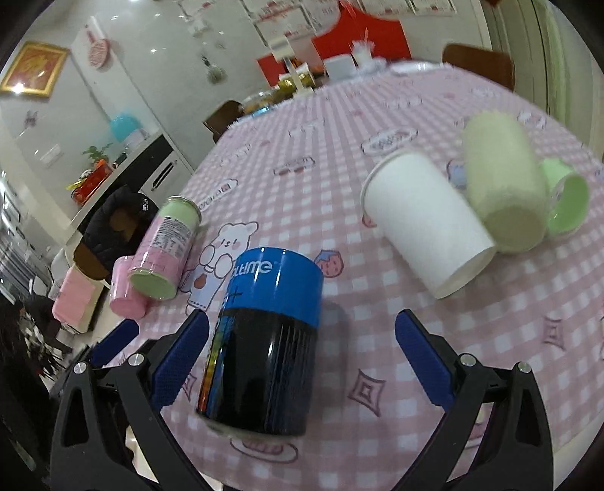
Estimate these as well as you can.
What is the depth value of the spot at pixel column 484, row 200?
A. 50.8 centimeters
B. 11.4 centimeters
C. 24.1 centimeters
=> B
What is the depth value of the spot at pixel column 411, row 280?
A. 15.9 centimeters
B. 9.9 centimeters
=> A
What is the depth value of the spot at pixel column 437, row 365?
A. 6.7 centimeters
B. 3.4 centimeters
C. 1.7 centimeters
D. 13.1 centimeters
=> A
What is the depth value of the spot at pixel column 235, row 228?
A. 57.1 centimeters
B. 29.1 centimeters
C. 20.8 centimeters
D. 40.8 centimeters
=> B
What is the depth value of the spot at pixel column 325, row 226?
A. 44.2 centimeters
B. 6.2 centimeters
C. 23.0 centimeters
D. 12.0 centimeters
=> C
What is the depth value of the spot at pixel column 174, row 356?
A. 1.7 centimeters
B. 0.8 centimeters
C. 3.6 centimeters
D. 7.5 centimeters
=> D
